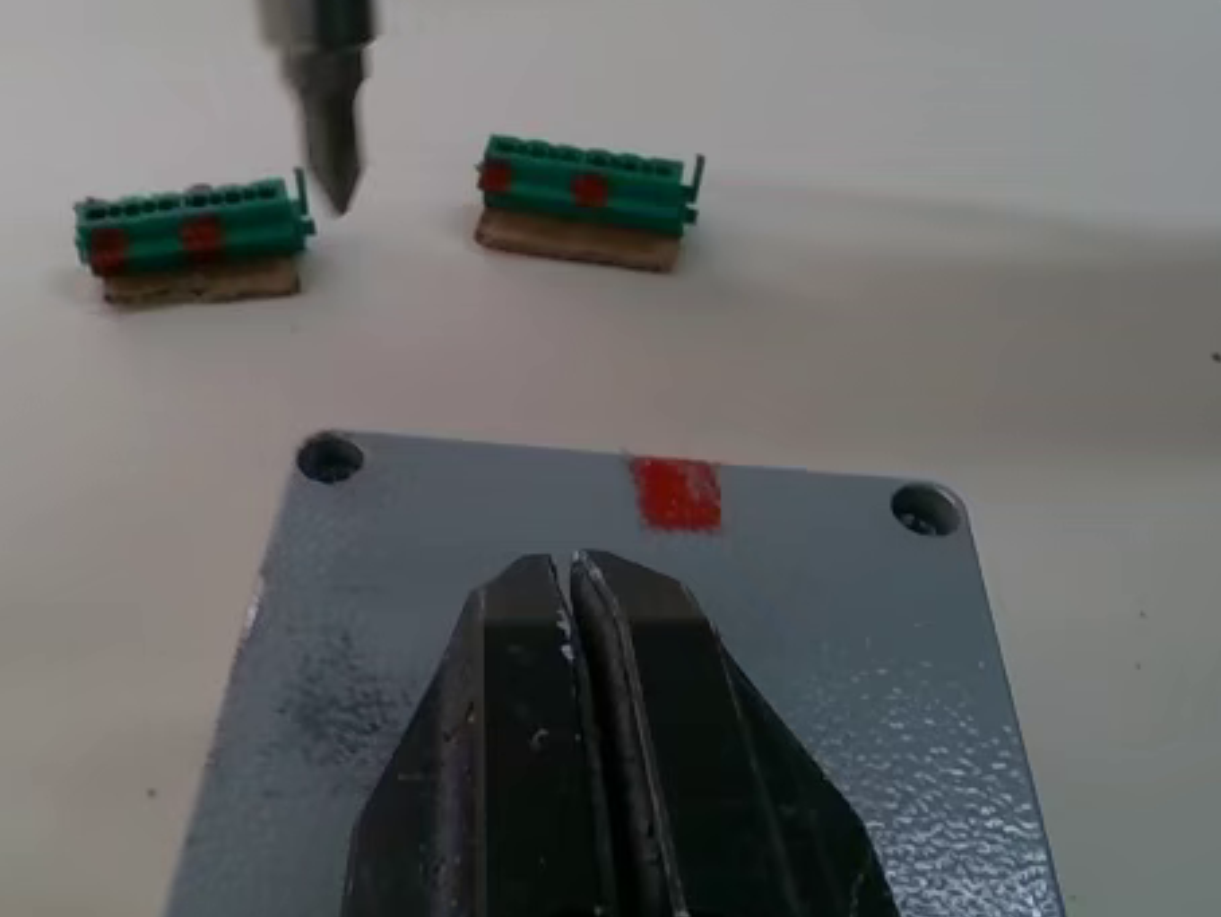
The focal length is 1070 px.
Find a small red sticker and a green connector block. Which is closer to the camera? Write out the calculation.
Small red sticker: pixel (673, 488), depth ≈ 12.1 cm
Green connector block: pixel (603, 186), depth ≈ 22.7 cm
Depths: 12.1 < 22.7
Answer: small red sticker
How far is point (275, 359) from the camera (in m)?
0.217
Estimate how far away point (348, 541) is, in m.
0.116
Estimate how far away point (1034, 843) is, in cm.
9.5
